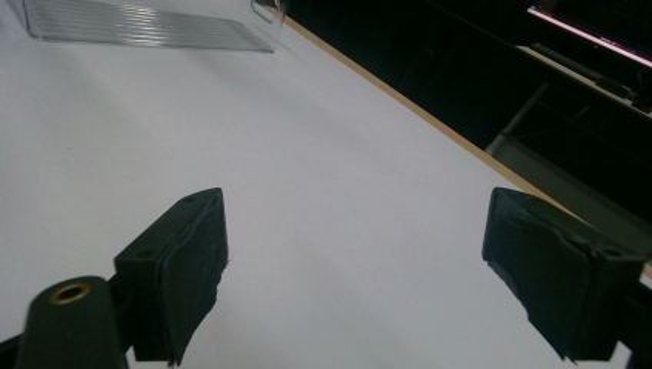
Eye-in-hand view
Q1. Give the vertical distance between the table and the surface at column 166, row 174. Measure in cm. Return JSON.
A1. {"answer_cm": 0.0}

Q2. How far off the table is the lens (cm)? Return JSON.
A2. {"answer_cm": 15.2}

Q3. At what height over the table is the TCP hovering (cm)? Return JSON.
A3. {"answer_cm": 8.5}

